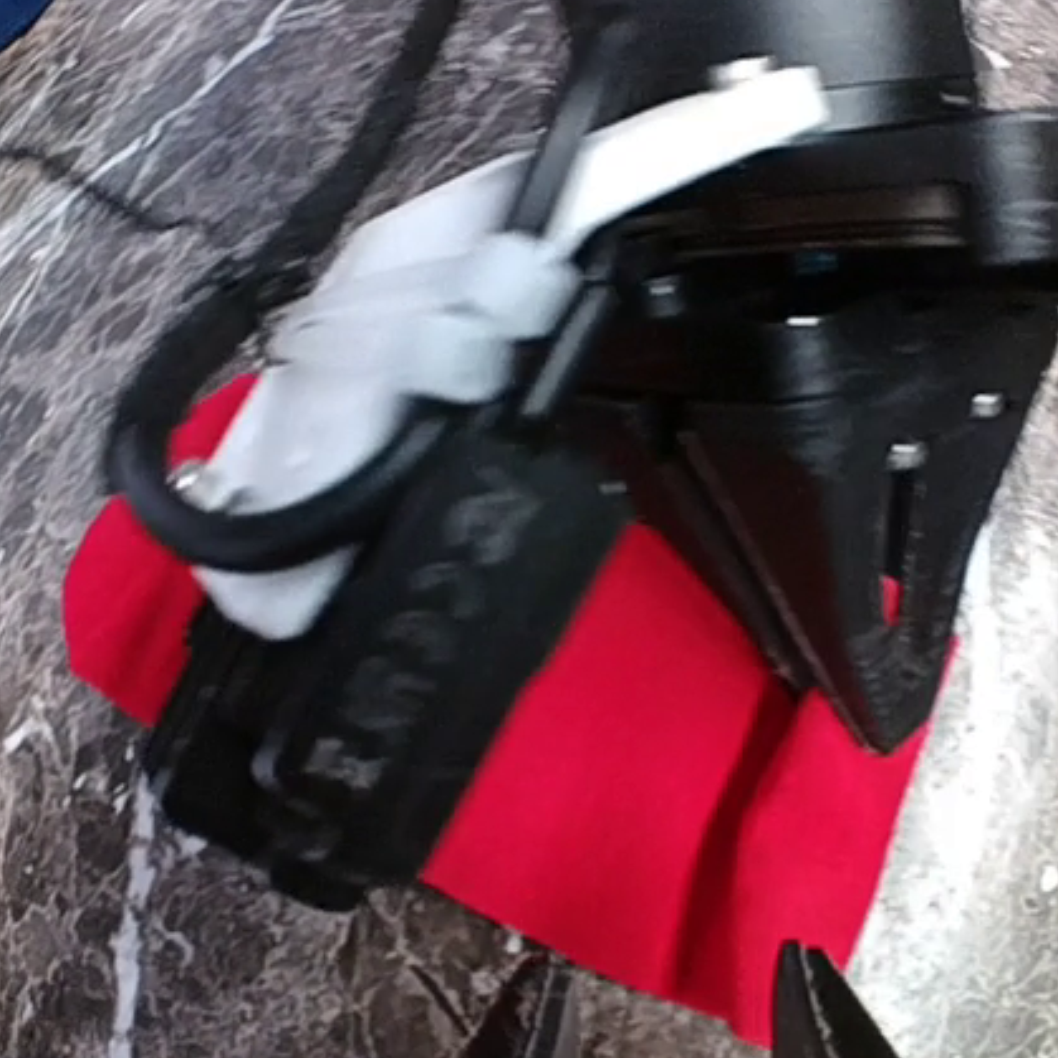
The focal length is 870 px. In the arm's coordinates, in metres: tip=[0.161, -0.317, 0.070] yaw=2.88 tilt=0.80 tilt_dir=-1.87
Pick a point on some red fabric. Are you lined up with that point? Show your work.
Red fabric: pixel (667, 816)
Where the gripper would land if lowered straight down: (661, 939)
Gap right in the image ≈ 0.002 m
Gap up in the image ≈ 0.022 m
Image right, in the arm's axes = (cos(yaw), sin(yaw)) = (cos(2.88), sin(2.88)) = (-0.966, 0.259)
Image up, in the arm's axes = (-sin(yaw), cos(yaw)) = (-0.259, -0.966)
Move = gap right × image right + gap up × image up = 0.002 × (-0.966, 0.259) + 0.022 × (-0.259, -0.966) = (-0.008, -0.021) m
Target = tip + move = (0.161, -0.317) + (-0.008, -0.021) = (0.153, -0.338) m
Length of the move = √((-0.008)² + (-0.021)²) = 0.022 m
Lined up (within 0.02 m)? 0.022 ≥ 0.02, so no
